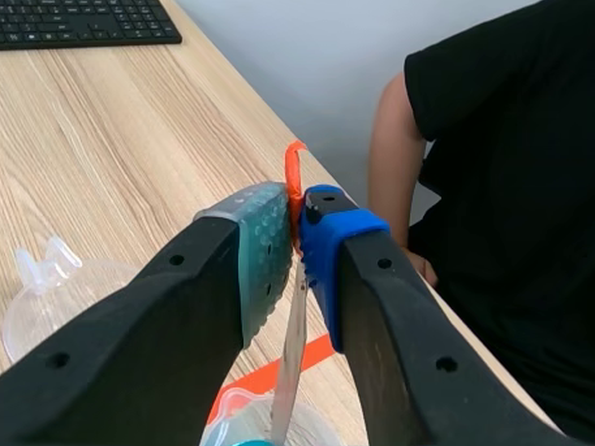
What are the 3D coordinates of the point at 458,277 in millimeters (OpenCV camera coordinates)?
(227, 77, 707)

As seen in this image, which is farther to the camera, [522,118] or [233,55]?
[233,55]

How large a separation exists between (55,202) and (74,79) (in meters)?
0.20

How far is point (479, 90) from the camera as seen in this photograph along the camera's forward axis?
59.5 cm

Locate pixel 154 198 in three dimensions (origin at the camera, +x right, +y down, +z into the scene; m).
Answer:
(-0.144, -0.026, 0.530)

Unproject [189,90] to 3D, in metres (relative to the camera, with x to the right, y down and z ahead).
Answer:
(-0.139, -0.173, 0.666)

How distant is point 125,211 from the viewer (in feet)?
1.67

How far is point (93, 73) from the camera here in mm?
638

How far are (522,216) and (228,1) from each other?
1.852 ft

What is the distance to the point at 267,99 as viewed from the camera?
36.75 inches

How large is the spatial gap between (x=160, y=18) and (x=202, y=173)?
1.010 feet

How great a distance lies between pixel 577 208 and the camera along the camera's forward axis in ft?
1.90

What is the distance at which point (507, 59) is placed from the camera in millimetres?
573

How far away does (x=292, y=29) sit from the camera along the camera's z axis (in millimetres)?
834

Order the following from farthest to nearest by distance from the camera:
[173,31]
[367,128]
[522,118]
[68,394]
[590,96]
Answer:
[367,128], [173,31], [522,118], [590,96], [68,394]

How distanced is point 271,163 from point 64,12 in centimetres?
35.4

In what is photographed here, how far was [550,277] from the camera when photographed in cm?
61.7

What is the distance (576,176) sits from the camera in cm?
57.1

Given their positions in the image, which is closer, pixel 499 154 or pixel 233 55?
pixel 499 154

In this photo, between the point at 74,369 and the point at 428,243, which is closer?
the point at 74,369

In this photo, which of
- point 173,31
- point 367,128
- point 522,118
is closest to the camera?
point 522,118

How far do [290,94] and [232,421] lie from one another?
2.140 ft
